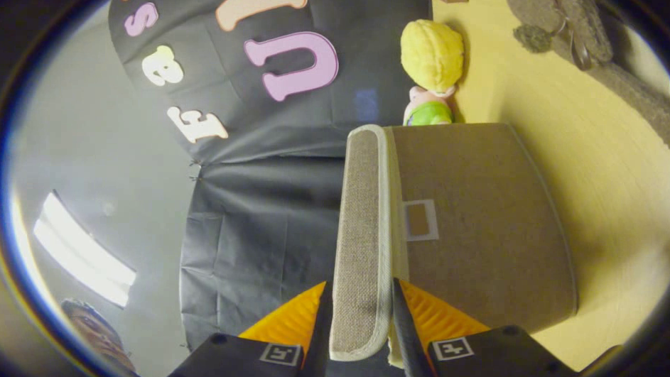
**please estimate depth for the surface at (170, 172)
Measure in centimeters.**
126 cm

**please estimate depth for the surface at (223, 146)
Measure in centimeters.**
121 cm

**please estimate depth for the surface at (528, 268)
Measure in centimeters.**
13 cm

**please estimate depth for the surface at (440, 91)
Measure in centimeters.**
37 cm

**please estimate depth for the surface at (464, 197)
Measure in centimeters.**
18 cm

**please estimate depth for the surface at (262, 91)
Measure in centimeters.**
85 cm

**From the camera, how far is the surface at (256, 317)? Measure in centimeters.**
81 cm

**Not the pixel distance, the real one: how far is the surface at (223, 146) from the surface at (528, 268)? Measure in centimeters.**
139 cm

